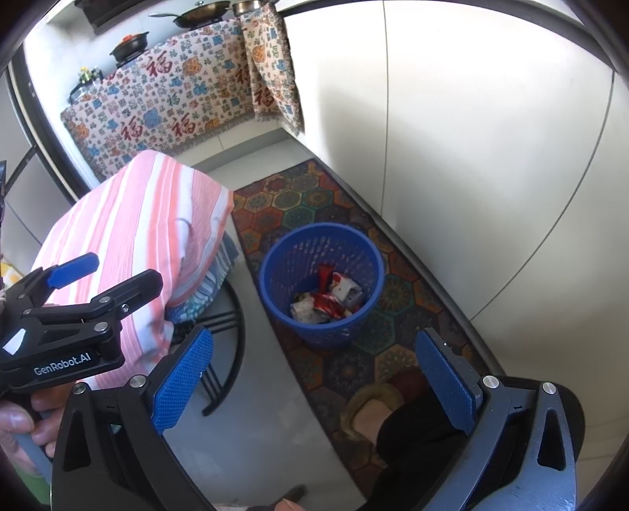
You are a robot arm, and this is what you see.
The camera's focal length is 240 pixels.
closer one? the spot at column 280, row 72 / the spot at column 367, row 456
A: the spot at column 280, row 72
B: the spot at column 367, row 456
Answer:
B: the spot at column 367, row 456
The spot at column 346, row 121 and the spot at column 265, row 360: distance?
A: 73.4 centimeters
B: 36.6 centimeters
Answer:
A: 73.4 centimeters
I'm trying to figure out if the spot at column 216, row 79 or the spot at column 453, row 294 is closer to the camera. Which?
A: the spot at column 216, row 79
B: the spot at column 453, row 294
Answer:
B: the spot at column 453, row 294
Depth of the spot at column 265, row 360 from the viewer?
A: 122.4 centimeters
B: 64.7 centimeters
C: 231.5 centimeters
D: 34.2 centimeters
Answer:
B: 64.7 centimeters
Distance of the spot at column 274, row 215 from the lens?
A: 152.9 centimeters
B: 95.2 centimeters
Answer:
B: 95.2 centimeters
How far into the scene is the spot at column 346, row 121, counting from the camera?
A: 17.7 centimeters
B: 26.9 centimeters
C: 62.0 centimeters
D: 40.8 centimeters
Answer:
C: 62.0 centimeters
